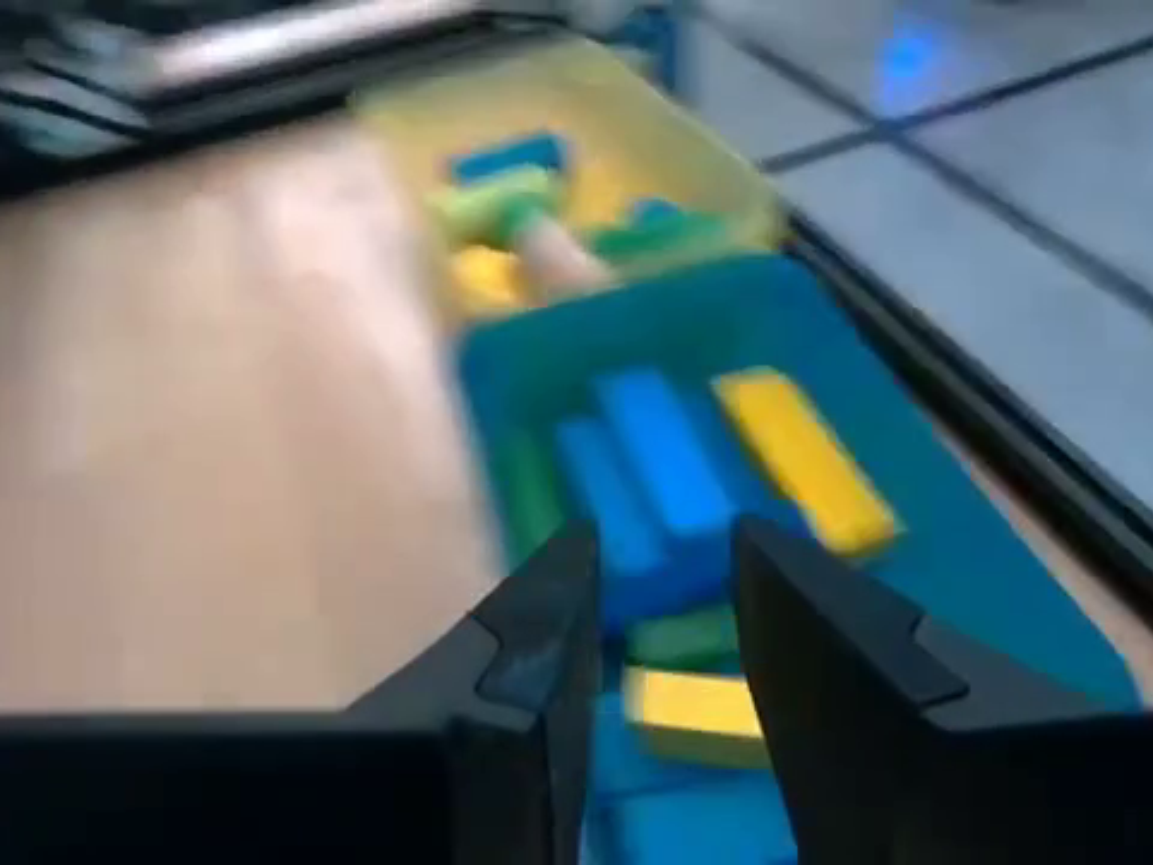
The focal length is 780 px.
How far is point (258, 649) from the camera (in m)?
0.26
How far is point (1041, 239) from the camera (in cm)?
165.4
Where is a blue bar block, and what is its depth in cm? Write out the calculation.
Location: (541, 147)
Edge pixels: (449, 163), (566, 152)
Span in pixels = √((566 - 449)² + (163 - 152)²) = 118 px
Physical span ≈ 6.1 cm
Depth = focal length × physical span / span in pixels = 780 × 6.1 / 118 = 40.3 cm
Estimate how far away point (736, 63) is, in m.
2.33
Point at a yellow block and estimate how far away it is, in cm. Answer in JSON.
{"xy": [813, 469], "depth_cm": 25.6}
